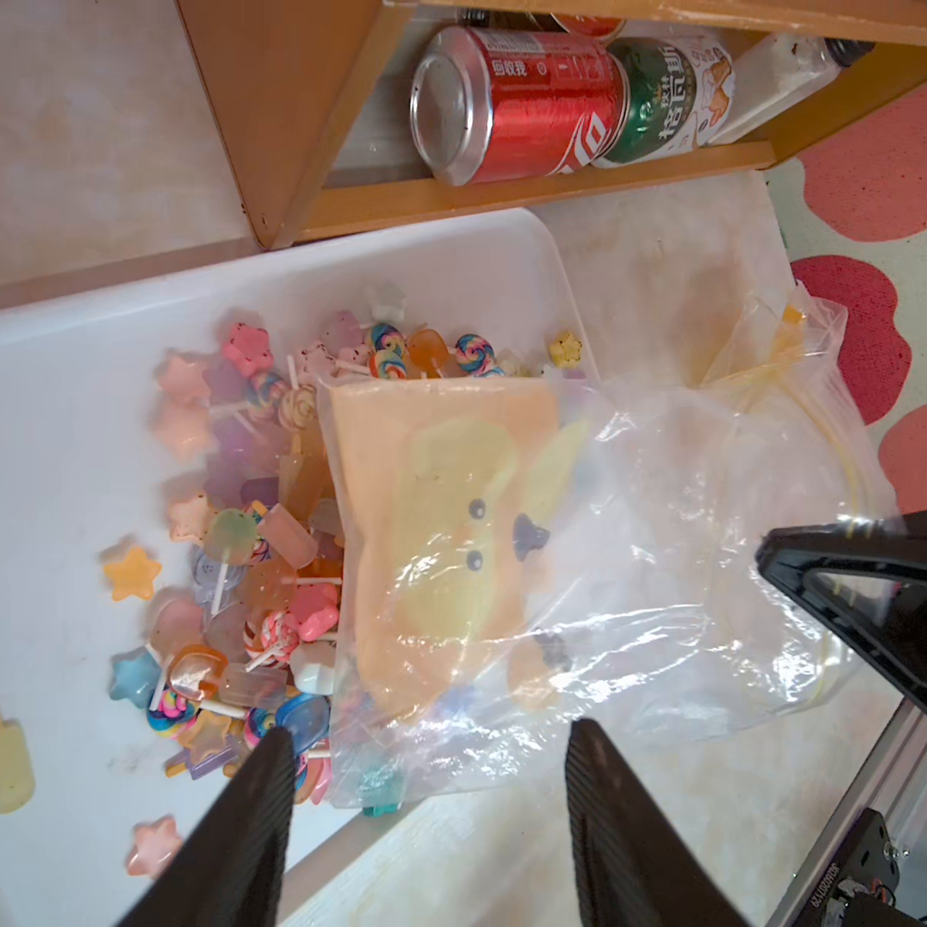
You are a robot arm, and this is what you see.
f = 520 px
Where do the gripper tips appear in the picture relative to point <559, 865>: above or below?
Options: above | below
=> above
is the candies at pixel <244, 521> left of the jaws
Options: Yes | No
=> Yes
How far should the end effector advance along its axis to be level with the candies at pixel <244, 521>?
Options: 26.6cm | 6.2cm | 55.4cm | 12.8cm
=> 12.8cm
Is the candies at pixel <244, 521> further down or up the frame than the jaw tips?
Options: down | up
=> up
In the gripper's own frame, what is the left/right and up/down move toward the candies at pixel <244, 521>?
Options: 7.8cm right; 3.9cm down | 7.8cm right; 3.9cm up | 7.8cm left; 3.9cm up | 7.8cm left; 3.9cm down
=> 7.8cm left; 3.9cm down
